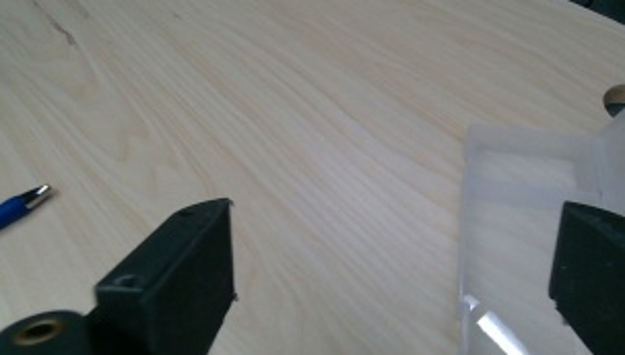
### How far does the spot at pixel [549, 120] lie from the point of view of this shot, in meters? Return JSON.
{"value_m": 0.29}

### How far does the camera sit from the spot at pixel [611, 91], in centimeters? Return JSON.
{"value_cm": 30}

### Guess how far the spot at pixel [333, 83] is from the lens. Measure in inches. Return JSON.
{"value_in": 13}

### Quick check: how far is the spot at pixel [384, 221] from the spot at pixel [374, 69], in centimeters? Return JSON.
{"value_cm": 14}

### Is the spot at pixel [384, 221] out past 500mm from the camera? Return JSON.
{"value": false}

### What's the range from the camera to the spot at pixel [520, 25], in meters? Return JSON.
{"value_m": 0.36}

